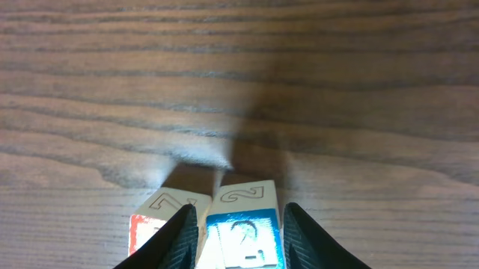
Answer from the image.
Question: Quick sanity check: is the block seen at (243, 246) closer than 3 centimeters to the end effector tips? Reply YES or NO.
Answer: YES.

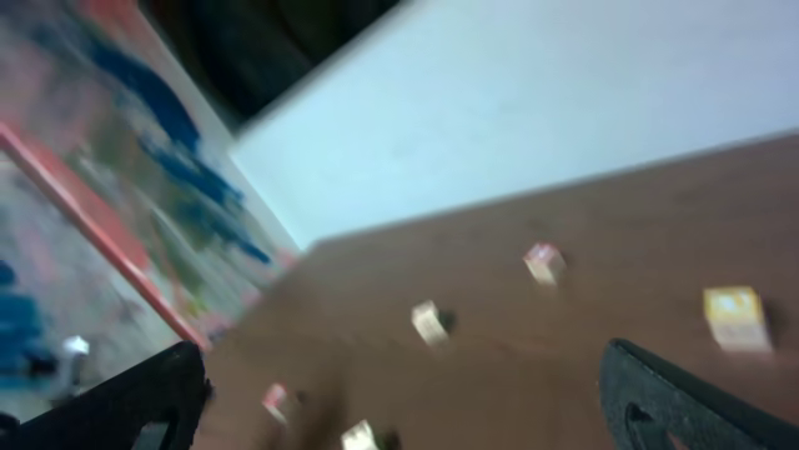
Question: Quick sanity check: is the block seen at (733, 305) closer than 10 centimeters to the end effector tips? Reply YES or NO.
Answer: NO.

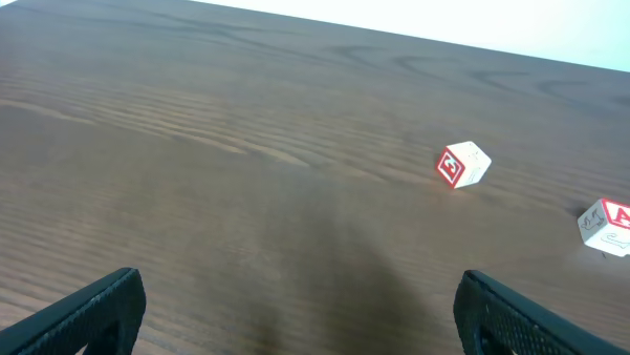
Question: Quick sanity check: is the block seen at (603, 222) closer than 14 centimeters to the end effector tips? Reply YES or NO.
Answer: NO.

